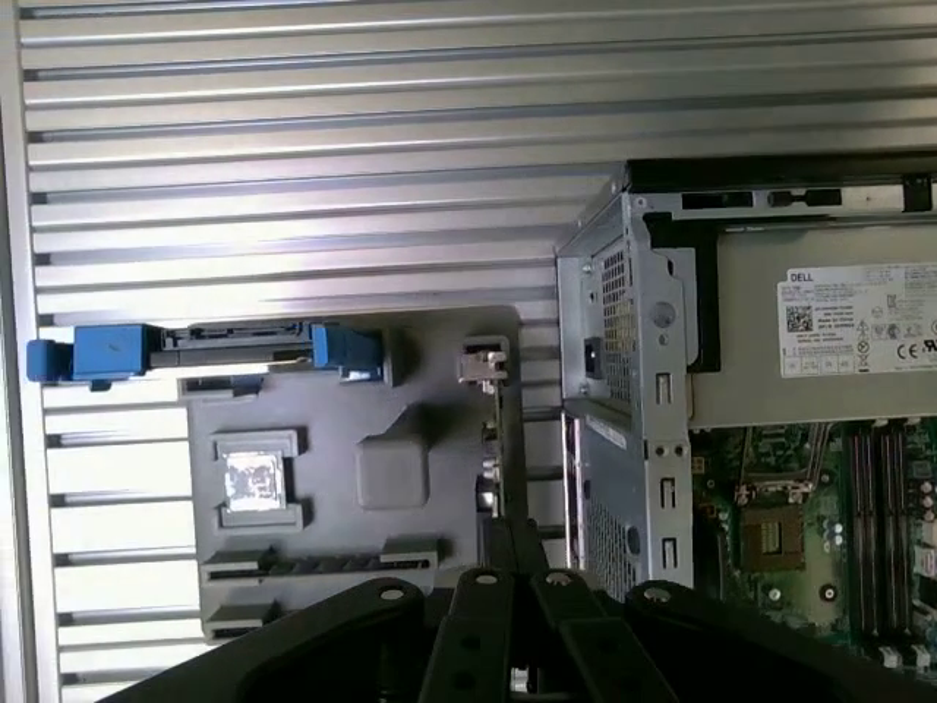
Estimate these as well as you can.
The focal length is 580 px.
Is the width of the square silver processor chip located at [255, 482] above 1.7 centimeters?
Answer:
Yes.
